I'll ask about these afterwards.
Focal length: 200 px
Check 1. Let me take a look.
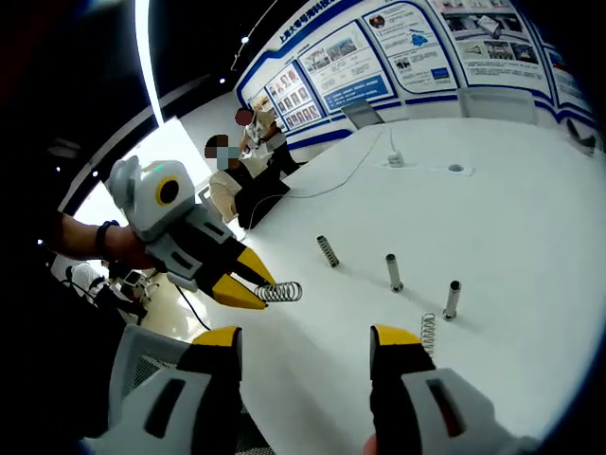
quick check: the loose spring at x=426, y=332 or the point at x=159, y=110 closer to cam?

loose spring at x=426, y=332

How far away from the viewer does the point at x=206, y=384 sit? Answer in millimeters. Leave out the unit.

49

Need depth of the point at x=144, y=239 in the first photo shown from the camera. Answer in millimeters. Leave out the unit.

142

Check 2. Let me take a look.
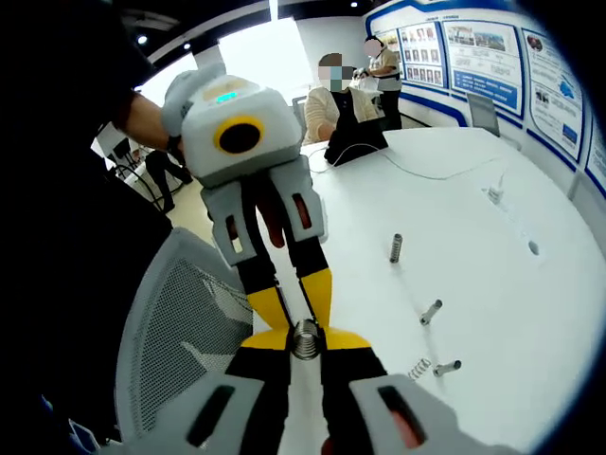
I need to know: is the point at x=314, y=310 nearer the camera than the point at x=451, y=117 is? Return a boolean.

True

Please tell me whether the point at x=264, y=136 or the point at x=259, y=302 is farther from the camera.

point at x=259, y=302

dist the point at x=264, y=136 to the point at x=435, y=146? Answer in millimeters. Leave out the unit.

709

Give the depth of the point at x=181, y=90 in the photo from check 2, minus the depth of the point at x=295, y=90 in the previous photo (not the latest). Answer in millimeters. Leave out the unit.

-2493

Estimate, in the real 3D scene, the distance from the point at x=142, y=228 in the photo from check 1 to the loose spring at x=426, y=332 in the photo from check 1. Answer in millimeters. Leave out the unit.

296

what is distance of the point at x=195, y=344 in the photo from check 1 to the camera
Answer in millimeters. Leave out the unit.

73

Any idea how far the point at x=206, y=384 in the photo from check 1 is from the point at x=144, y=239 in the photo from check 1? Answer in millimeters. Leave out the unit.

158

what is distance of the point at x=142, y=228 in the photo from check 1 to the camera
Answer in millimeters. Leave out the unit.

133

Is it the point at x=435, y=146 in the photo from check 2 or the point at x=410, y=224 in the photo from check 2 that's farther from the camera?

point at x=435, y=146 in the photo from check 2

